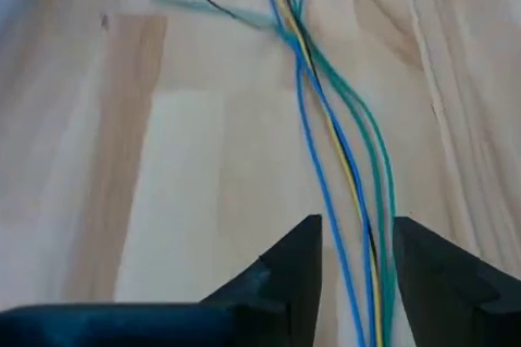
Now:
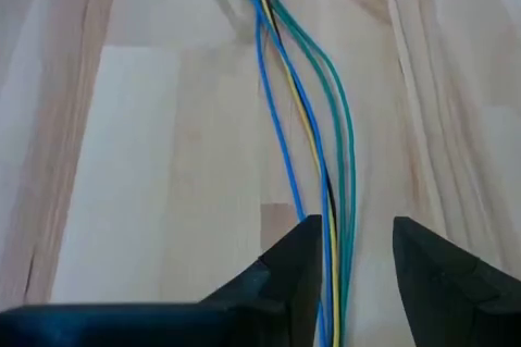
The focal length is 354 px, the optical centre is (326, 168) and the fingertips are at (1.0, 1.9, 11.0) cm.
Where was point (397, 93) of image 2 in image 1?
[432, 137]
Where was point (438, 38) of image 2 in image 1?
[469, 80]
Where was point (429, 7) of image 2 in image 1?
[459, 50]
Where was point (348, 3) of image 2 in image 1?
[383, 50]
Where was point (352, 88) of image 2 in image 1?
[390, 135]
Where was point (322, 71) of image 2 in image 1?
[361, 118]
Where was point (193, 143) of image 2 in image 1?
[237, 176]
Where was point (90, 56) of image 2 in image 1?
[145, 98]
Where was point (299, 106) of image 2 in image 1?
[338, 149]
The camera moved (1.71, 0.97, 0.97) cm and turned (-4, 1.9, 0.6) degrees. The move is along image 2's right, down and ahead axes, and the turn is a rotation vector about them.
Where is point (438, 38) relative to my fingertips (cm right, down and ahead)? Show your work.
Same point in image 1: (469, 80)
Lens distortion: small
Corrected for the turn = (469, 80) rotated by (4, -1.9, -0.6) degrees = (457, 53)
Disparity in x = 457 - 438 = 19 px
Pixels from centre = 457 - 326 = 131 px
Depth = (focal length · move right - pixels from centre · move ahead) / disparity = (354 · 1.71 - 131 · 0.97) / 19 = (605.34 - 127.07) / 19 = 478.27 / 19 = 25.2 cm
Right of the camera = (x - centre x) · depth / focal length = (438 - 326) · 25.2 / 354 = 8.0 cm
Down from the camera = (y - centre y) · depth / focal length = (38 - 168) · 25.2 / 354 = -9.3 cm
Offset = (right, down, depth) - fingertips = (8.0, -9.3, 25.2) - (1.0, 1.9, 11.0) = (7.0, -11.2, 14.2) cm
Would closing now pinch that exact spot? no
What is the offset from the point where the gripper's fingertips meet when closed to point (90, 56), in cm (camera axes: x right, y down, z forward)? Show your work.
Same point in image 1: (145, 98)
Lens distortion: small
Corrected for the turn = (145, 98) rotated by (4, -1.9, -0.6) degrees = (126, 72)
Disparity in x = 126 - 90 = 36 px
Pixels from centre = 126 - 326 = -200 px
Depth = (focal length · move right - pixels from centre · move ahead) / disparity = (354 · 1.71 - (-200) · 0.97) / 36 = (605.34 - (-194)) / 36 = 799.34 / 36 = 22.2 cm
Right of the camera ≈ -15.0 cm
Down from the camera ≈ -7.2 cm
Offset = (right, down, depth) - fingertips = (-15.0, -7.2, 22.2) - (1.0, 1.9, 11.0) = (-16.0, -9.1, 11.2) cm
Would closing now pinch that exact spot? no
